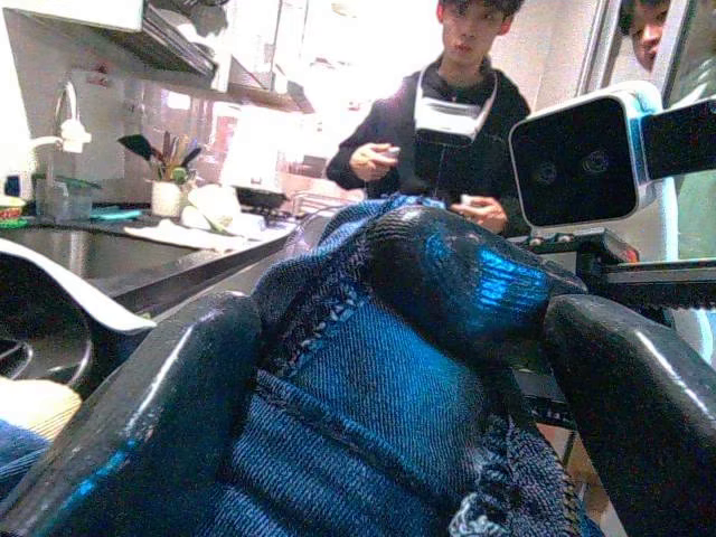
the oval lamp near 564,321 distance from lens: not in this picture
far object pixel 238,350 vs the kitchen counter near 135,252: the kitchen counter near 135,252
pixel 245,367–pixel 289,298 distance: 1.7cm
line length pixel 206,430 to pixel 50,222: 108.9cm
